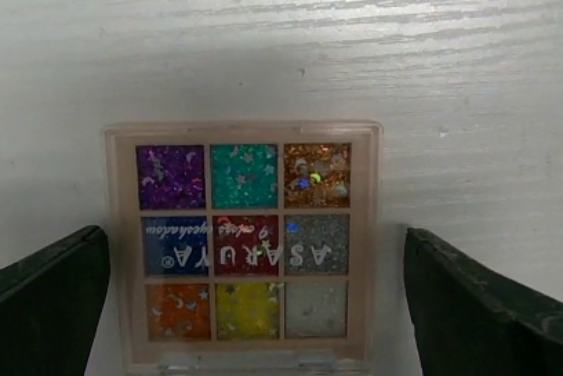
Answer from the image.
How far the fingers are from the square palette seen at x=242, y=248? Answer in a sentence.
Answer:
Measured from the fingertips, the square palette seen at x=242, y=248 is 0.4 cm away.
